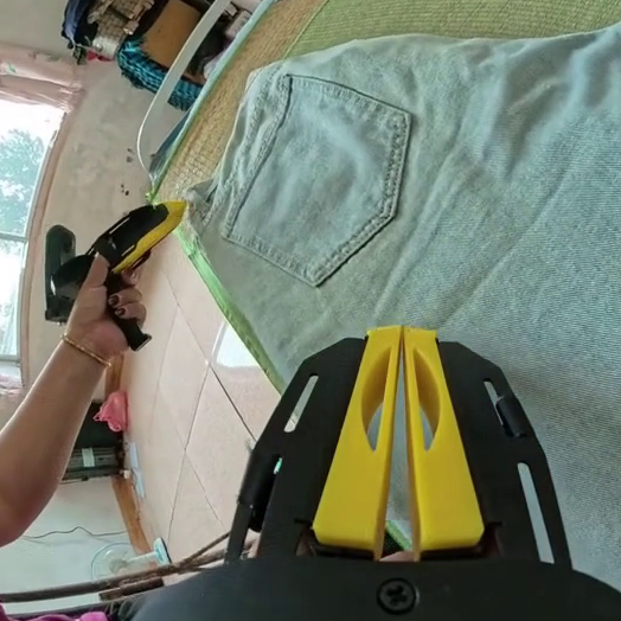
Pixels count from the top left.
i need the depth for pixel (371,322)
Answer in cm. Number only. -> 22.9
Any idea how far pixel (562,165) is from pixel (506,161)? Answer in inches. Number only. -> 1.5
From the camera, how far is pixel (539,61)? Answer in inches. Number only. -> 5.9
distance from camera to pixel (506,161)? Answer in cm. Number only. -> 17.6
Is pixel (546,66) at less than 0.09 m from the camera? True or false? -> false
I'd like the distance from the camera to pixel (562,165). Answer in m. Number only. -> 0.148
